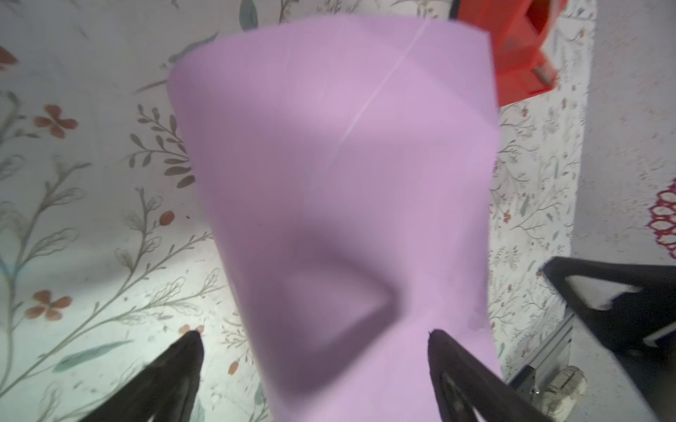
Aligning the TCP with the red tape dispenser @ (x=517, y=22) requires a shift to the right.
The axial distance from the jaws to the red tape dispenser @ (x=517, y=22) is 5.9in.
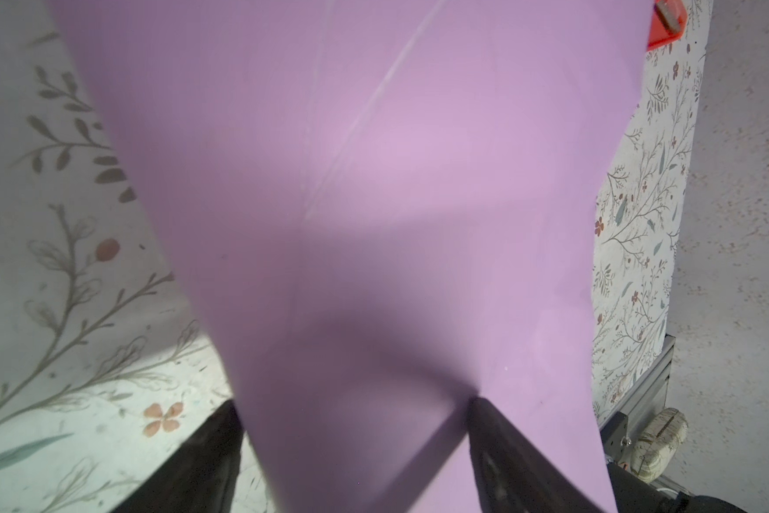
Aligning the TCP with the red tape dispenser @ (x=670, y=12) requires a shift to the right.
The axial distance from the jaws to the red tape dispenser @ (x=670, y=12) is 2.7in.
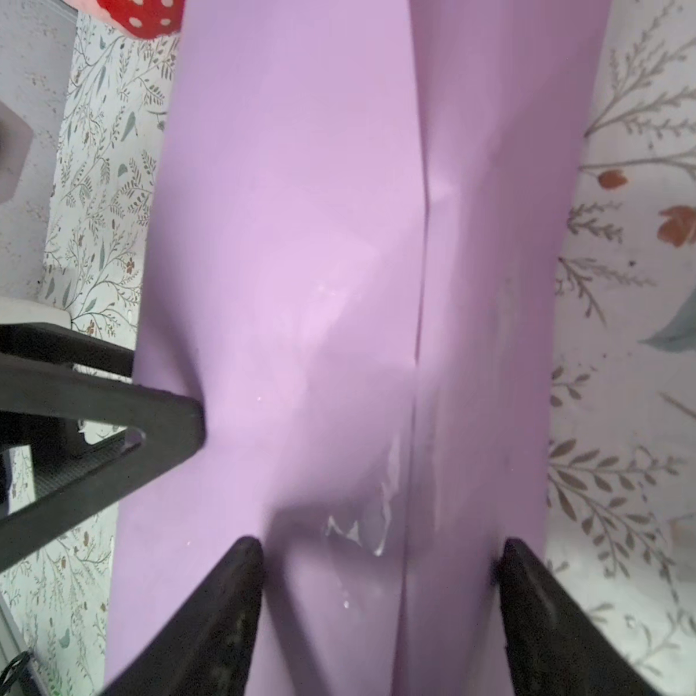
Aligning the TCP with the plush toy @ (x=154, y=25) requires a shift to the left.
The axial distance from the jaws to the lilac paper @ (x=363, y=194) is 0.6in.
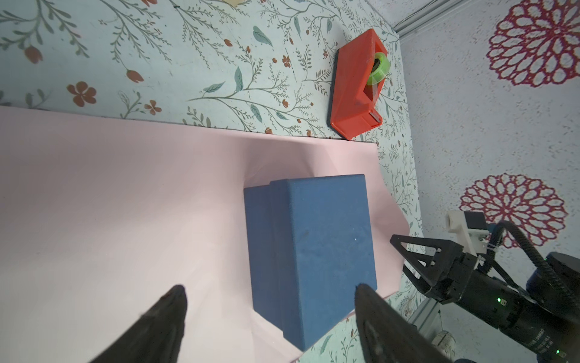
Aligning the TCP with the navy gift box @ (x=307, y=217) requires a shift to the right.
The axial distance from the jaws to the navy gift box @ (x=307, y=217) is 3.3in.
